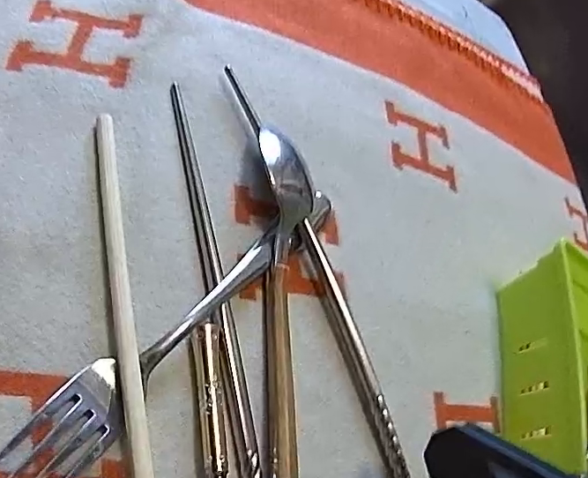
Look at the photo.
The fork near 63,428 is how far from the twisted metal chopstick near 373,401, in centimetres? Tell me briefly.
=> Around 10.7 centimetres.
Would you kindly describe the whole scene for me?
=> Several utensils, including a fork, a spoon, metal chopsticks and a pale stick, lie on a light cloth patterned with orange letter H shapes. Part of a bright green plastic container is visible at the right, and a dark object pokes in at the lower right. The cloth has an orange band along its far edge.
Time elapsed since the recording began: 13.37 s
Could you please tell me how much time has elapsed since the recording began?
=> 13.37 seconds
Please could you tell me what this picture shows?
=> It shows an assortment of eating utensils laid on a light cloth with orange H shapes, beside a green plastic container.
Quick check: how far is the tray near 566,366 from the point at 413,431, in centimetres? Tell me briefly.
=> Estimated: 7.5 centimetres.
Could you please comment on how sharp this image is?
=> The image is a little soft and grainy, but the main objects are still easy to make out.
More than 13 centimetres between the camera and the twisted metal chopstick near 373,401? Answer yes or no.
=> yes
